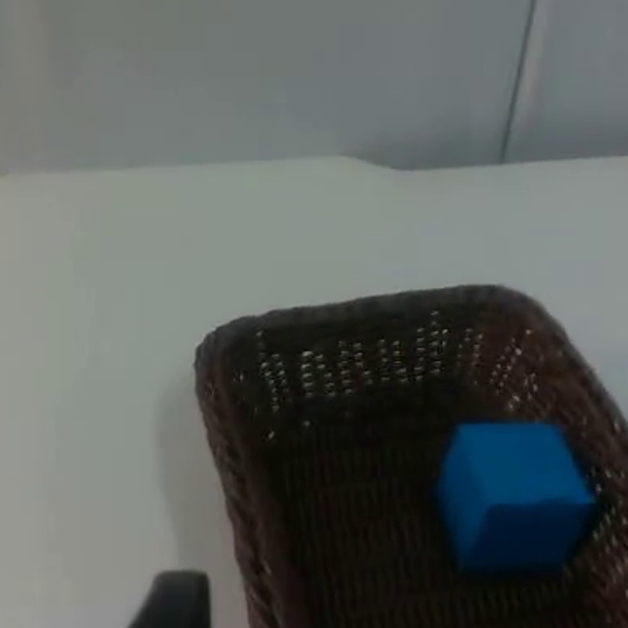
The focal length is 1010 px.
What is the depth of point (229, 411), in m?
0.487
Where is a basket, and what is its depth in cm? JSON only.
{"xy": [333, 403], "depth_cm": 56.0}
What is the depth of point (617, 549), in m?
0.462
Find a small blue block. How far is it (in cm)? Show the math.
Position in the image: (517, 502)
Edge pixels: (440, 499), (592, 495)
Size in the image = sqrt((592 - 440)^2 + (499 - 495)^2) = 152 px
True size: about 7.4 cm
Distance = focal length * true size / size in the image = 1010 * 7.4 / 152 = 49.2 cm
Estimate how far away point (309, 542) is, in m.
0.499
